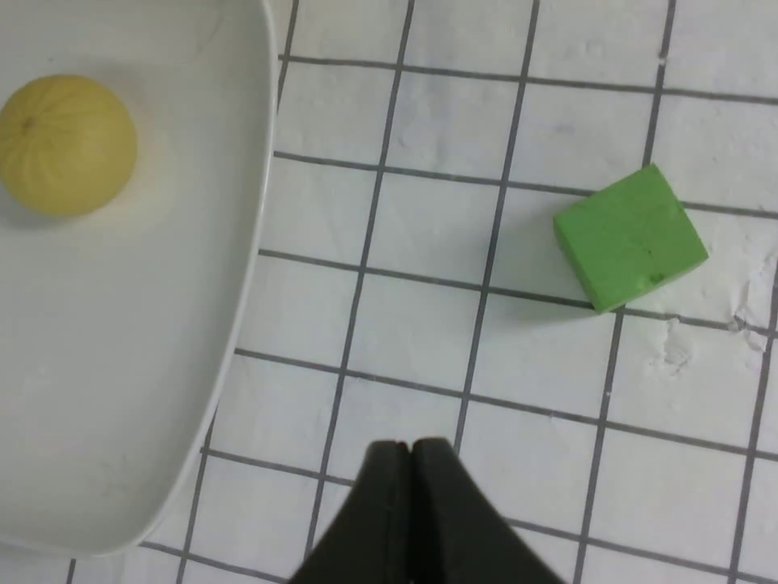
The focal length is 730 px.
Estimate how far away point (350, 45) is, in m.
0.30
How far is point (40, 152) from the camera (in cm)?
26.9
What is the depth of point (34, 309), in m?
0.31
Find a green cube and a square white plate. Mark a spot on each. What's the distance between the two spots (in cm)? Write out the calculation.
Green cube: pixel (629, 237), depth ≈ 22.9 cm
Square white plate: pixel (47, 390), depth ≈ 30.1 cm
Offset across the image ≈ 22.0 cm
Depth offset = 30.1 - 22.9 = 7.2 cm
Straight-line distance = sqrt(offset across the image^2 + depth offset^2) = sqrt(22.0^2 + 7.2^2) = 23.1 cm
